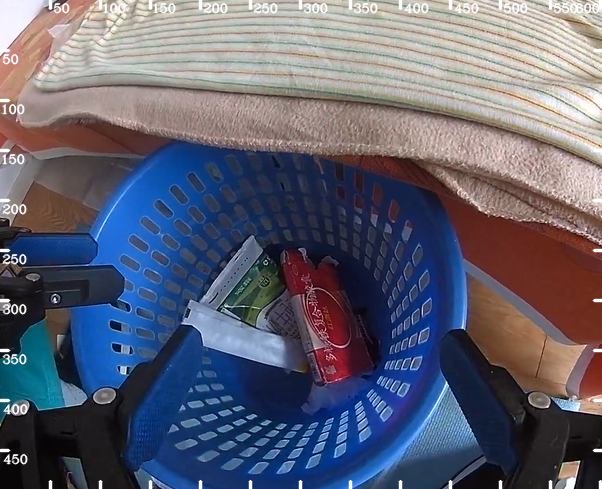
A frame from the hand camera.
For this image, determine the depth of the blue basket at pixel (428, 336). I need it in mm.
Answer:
about 173 millimeters
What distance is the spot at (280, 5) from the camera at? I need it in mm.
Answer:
about 176 millimeters
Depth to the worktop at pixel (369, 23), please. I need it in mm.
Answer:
about 156 millimeters
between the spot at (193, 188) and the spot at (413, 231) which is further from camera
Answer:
the spot at (193, 188)
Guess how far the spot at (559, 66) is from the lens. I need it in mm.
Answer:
about 128 millimeters
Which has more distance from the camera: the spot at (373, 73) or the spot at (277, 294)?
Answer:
the spot at (277, 294)
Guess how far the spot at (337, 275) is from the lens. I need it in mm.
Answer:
about 378 millimeters
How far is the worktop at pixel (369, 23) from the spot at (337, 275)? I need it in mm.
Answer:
about 275 millimeters
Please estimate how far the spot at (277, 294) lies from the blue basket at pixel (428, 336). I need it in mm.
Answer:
about 218 millimeters
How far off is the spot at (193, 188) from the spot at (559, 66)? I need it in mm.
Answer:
about 283 millimeters
